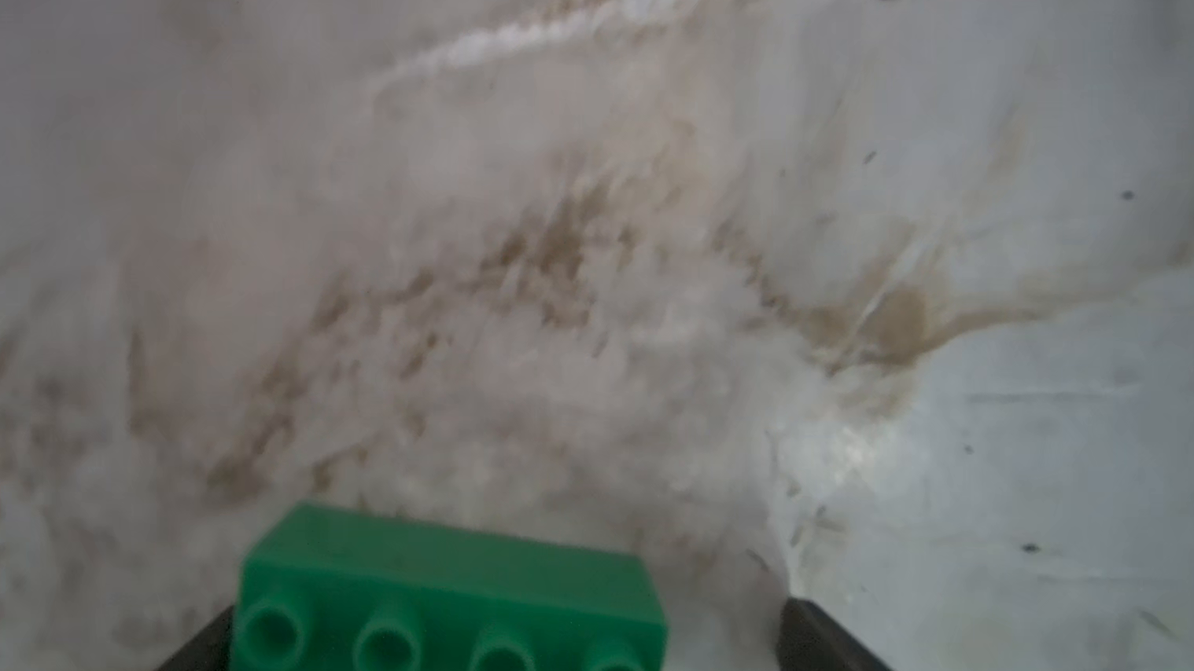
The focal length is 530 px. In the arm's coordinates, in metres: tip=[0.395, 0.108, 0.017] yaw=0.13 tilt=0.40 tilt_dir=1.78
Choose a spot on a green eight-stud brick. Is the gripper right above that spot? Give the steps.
Green eight-stud brick: at (447, 663)
Spot straight below the gripper: (526, 633)
Error right in the image ≈ -0.011 m
Error up in the image ≈ 0.007 m (measured parallel to the ground, though from here the point appears below the landing spot)
Image right, in the arm's axes = (cos(yaw), sin(yaw)) = (cos(0.13), sin(0.13)) = (0.992, 0.130)
Image up, in the arm's axes = (-sin(yaw), cos(yaw)) = (-0.130, 0.992)
Move = error right × image right + error up × image up = -0.011 × (0.992, 0.130) + 0.007 × (-0.130, 0.992) = (-0.012, 0.006) m
New position = tip + move = (0.395, 0.108) + (-0.012, 0.006) = (0.383, 0.114) m
Length of the move = √((-0.012)² + 0.006²) = 0.013 m
Lined up (within 0.02 m)? 0.013 < 0.02, so yes
